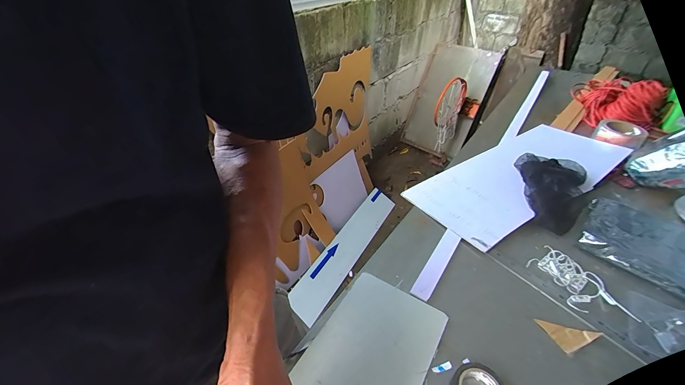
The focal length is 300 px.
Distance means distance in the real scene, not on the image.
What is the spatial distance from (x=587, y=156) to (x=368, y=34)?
103.7 cm

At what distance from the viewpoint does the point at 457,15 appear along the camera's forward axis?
222.6 centimetres

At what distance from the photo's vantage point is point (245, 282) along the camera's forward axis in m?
0.266

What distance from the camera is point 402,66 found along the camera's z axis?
5.955 feet

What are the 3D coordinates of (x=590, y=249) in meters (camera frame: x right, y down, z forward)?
(0.422, 0.098, 0.506)

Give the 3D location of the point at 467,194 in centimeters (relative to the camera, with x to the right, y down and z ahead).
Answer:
(26.4, 0.4, 63.0)

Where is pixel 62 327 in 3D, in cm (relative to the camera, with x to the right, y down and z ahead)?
(-17.1, 8.3, 18.1)

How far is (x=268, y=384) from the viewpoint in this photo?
22.5 centimetres

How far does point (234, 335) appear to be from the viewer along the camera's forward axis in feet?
0.791

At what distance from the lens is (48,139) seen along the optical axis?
146mm

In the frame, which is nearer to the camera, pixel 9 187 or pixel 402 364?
pixel 9 187

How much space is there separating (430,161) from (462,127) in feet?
1.058

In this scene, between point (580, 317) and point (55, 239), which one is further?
point (580, 317)

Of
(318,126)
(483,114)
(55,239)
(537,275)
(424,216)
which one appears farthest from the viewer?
(483,114)

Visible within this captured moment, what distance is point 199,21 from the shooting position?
0.189 m

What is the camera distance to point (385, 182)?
197.3cm

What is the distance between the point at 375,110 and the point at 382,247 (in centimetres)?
145.5

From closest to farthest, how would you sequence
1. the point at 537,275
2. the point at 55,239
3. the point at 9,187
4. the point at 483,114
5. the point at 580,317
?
the point at 9,187 < the point at 55,239 < the point at 580,317 < the point at 537,275 < the point at 483,114

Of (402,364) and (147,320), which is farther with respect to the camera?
(402,364)

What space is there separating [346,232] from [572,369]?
1.133 m

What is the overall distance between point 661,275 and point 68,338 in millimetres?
713

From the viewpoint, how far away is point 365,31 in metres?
1.398

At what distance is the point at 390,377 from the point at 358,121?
1384mm
